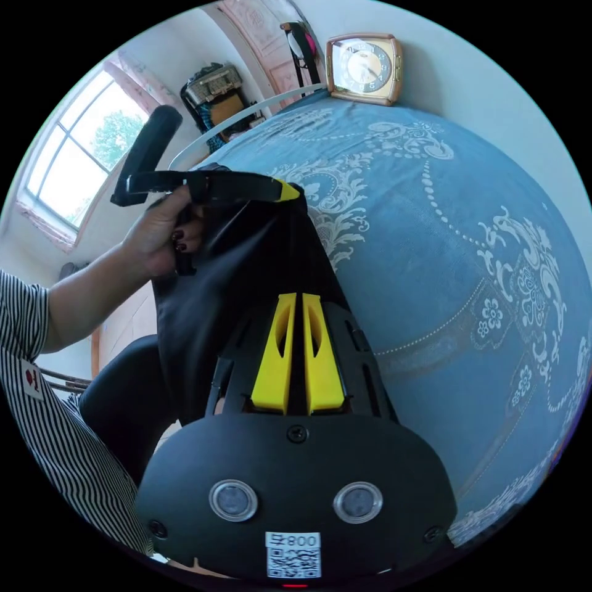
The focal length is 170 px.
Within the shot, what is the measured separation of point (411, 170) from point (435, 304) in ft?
1.044

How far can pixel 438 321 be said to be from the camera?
0.194m

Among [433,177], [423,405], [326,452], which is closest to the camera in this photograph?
[326,452]

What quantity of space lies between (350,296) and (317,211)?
18.6 cm

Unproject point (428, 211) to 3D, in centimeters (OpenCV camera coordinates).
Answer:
(23.9, -16.4, 24.3)

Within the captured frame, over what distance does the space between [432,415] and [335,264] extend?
265 mm

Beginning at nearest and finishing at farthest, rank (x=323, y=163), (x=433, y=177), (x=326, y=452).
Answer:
(x=326, y=452)
(x=433, y=177)
(x=323, y=163)

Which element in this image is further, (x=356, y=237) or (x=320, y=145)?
(x=320, y=145)

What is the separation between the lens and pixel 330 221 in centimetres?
29.6

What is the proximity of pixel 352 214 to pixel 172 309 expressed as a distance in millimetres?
401

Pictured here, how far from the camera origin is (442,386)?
0.167 metres

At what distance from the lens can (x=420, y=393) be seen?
17.5 cm

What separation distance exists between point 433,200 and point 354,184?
0.168m

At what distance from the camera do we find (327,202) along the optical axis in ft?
1.031

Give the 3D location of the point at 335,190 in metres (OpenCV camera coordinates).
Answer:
(0.077, -0.231, 0.319)

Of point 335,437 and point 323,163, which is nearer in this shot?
point 335,437

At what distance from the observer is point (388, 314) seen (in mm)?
221

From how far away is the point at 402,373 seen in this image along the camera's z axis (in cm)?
19.2

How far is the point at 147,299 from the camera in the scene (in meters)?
1.659

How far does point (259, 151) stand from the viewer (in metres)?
0.498

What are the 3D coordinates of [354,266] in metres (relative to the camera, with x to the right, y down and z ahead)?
(0.086, -0.054, 0.257)

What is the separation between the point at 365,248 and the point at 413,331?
0.475ft

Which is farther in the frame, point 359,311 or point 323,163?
point 323,163
